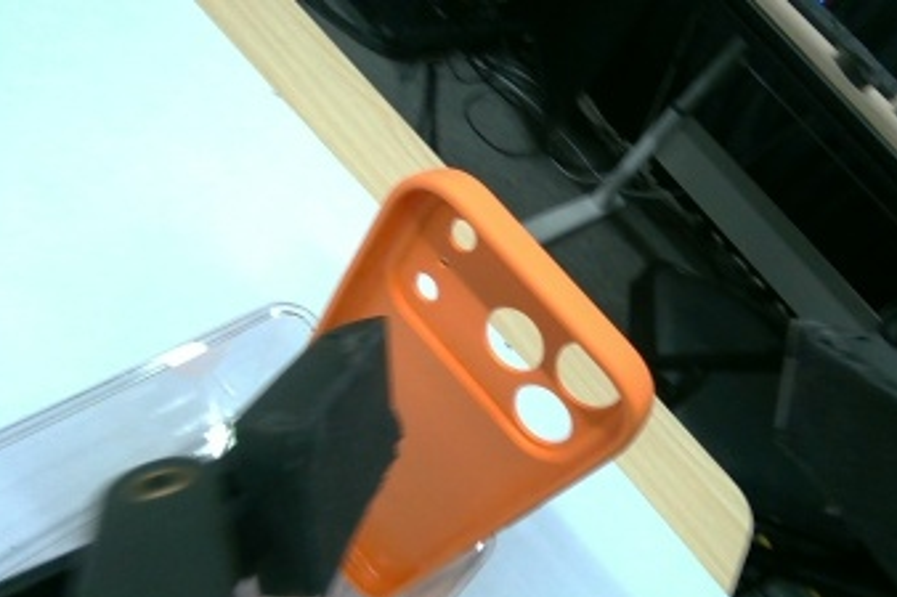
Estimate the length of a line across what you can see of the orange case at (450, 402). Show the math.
Actual size ≈ 7.6 cm
Edges: (356, 261), (524, 513)
Size in the image = √((524 - 356)² + (513 - 261)²) = 303 px
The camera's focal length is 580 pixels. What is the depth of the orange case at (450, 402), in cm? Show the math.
Depth = focal length × actual size / size in the image = 580 × 7.6 / 303 = 14.5 cm
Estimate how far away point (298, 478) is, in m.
0.063
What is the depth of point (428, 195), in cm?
12.2
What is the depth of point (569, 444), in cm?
13.6
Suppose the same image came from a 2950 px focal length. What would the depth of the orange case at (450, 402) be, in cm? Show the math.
Depth = focal length × actual size / size in the image = 2950 × 7.6 / 303 = 74.0 cm
